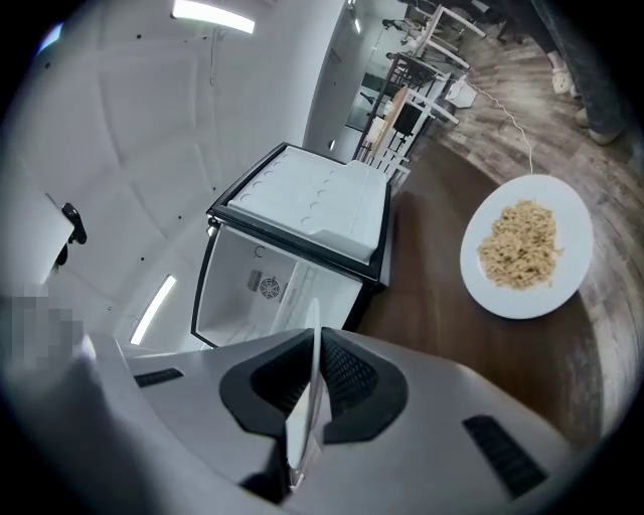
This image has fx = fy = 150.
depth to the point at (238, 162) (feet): 10.3
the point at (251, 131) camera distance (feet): 8.6
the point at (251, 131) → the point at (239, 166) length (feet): 3.1
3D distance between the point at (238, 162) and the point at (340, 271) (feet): 13.7
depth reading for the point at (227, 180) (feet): 10.2
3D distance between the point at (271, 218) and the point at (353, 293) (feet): 0.9
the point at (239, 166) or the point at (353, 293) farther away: point at (239, 166)
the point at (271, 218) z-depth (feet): 1.2
